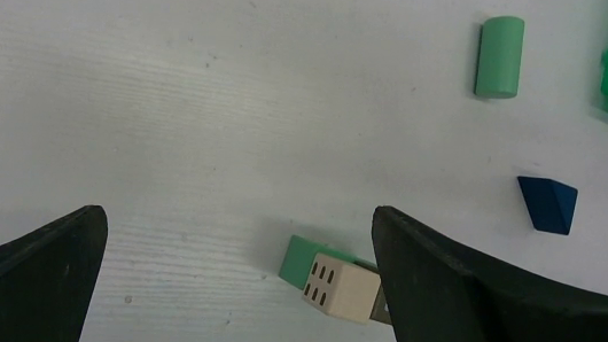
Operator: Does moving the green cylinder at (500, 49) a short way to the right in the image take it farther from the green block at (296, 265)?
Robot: yes
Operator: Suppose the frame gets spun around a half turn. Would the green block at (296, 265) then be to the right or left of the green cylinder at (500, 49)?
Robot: right
